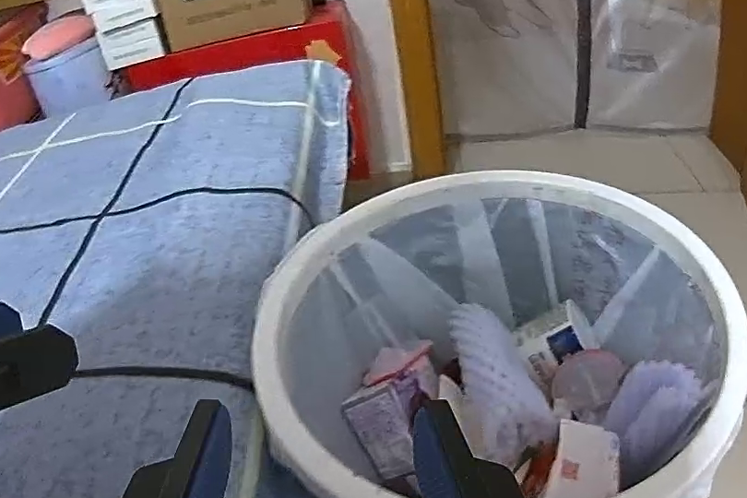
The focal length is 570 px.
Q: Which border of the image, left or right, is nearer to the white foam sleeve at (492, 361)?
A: right
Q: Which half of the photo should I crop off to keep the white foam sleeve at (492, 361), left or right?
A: left
